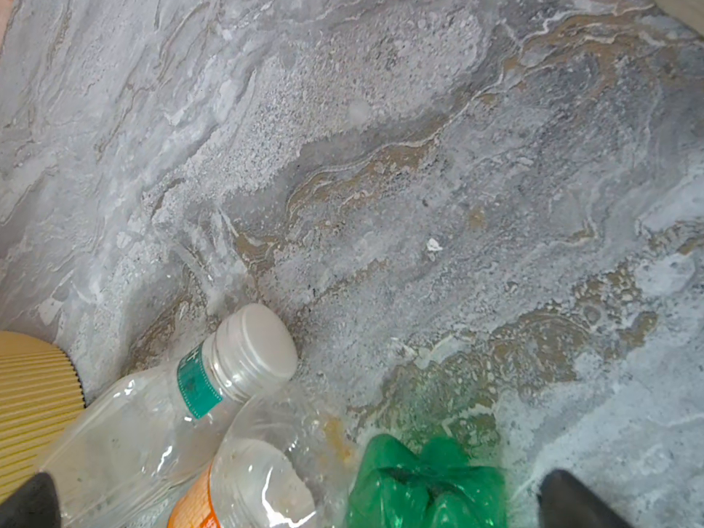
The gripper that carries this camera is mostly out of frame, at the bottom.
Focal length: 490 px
Query: The white-capped bottle seen at (140,442) sits on which side of the fingers, left or right?
[a] left
[b] right
Result: [a] left
Query: With 53 millimetres more along my pointing direction, would I still be short of the white-capped bottle seen at (140,442)?
[a] Yes
[b] No
Result: [a] Yes
